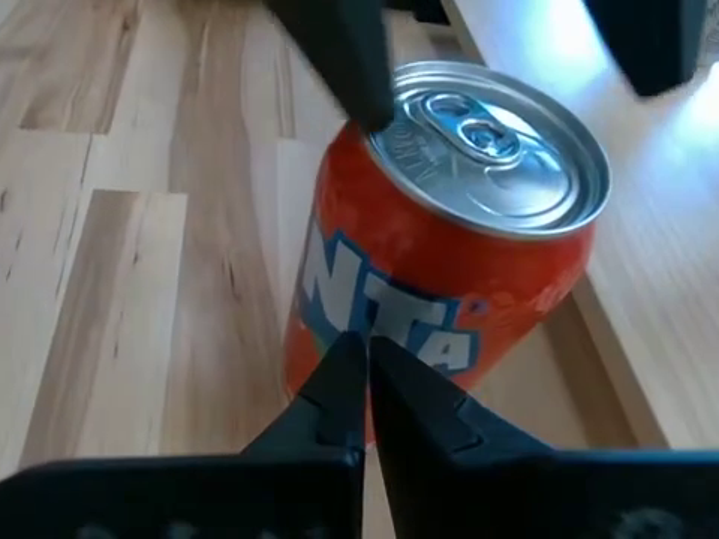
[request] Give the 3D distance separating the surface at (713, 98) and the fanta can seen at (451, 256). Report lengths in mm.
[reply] 318 millimetres
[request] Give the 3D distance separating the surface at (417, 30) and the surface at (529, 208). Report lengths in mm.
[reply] 336 millimetres
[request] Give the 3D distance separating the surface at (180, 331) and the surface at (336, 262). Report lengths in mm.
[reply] 111 millimetres
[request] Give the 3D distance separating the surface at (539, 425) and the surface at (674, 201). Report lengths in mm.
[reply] 129 millimetres
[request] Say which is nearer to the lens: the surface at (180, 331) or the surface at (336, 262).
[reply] the surface at (336, 262)
